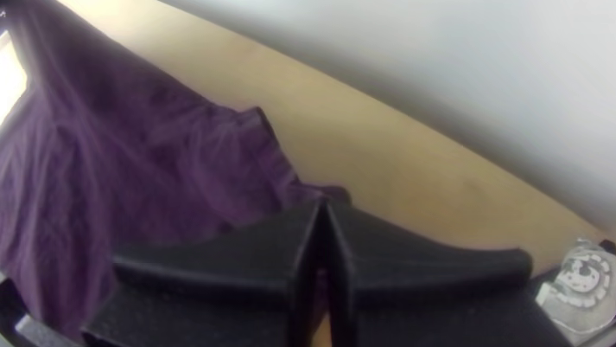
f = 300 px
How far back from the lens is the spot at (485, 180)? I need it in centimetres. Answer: 26.2 centimetres.
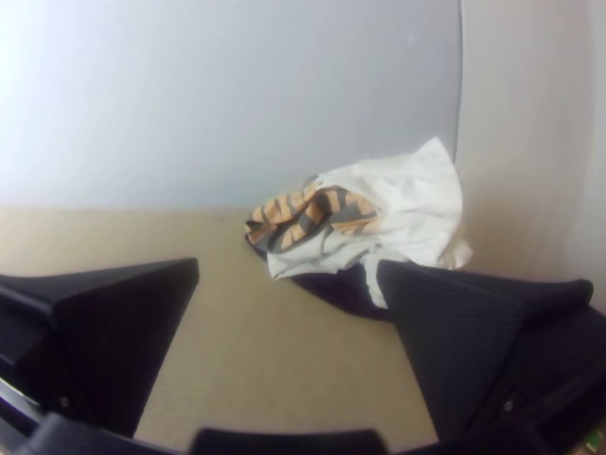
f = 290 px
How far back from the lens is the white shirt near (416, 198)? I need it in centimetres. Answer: 26.8 centimetres.
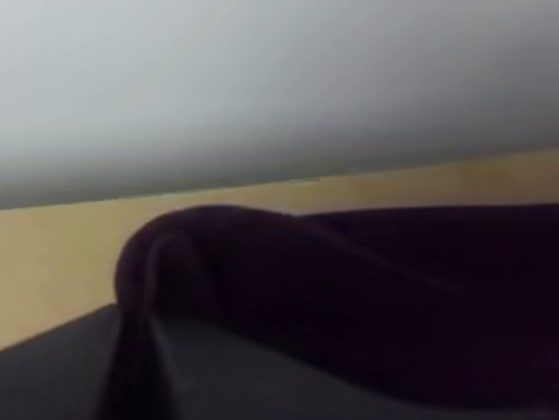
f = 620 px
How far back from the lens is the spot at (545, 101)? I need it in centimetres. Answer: 54.8 centimetres.
